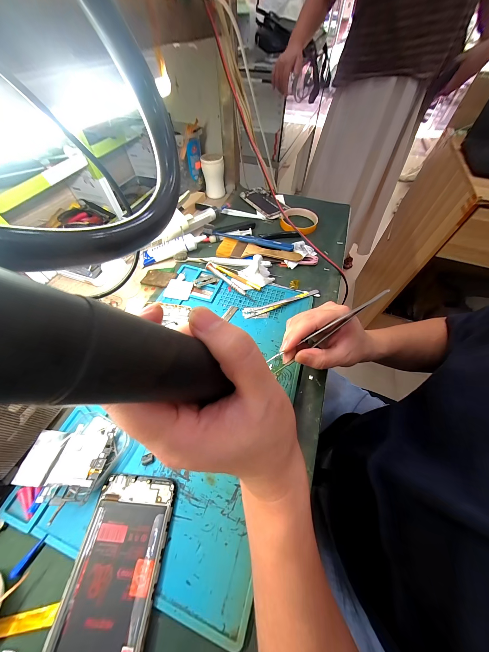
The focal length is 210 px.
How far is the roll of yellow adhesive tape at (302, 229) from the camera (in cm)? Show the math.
Opposite edges: (280, 221), (318, 221)
Actual size across the view ≈ 8.7 cm
Apparent size = 318 − 280 = 38 px
Distance = focal length × actual size / apparent size = 210 × 8.7 / 38 = 48.1 cm
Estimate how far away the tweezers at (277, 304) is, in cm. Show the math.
Opposite edges: (242, 315), (319, 294)
Actual size across the view ≈ 13.3 cm
Apparent size = √((319 − 242)² + (315 − 294)²) = 80 px
Distance = focal length × actual size / apparent size = 210 × 13.3 / 80 = 34.9 cm
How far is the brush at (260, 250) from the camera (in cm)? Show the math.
Opposite edges: (216, 249), (304, 255)
Actual size across the view ≈ 17.4 cm
Apparent size = √((304 − 216)² + (255 − 249)²) = 88 px
Distance = focal length × actual size / apparent size = 210 × 17.4 / 88 = 41.5 cm
